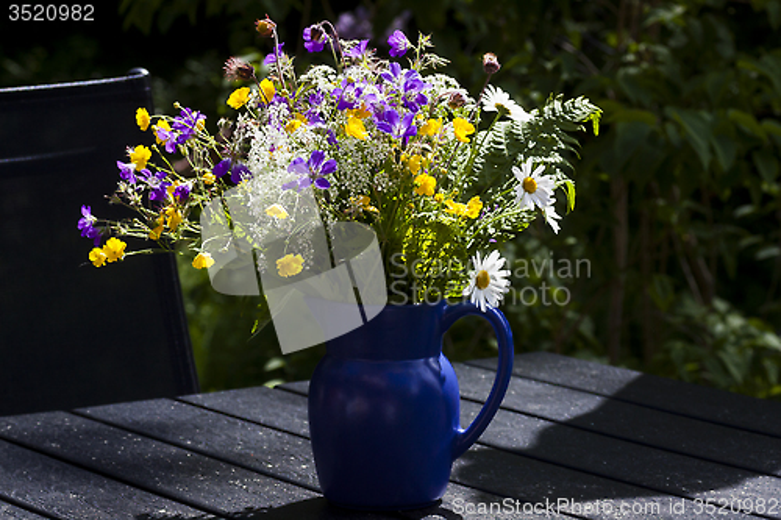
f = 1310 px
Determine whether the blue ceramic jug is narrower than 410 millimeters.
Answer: Yes
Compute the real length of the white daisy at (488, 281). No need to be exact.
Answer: About 51 millimeters, I think.
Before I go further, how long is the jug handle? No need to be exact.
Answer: Best guess, 128 millimeters.
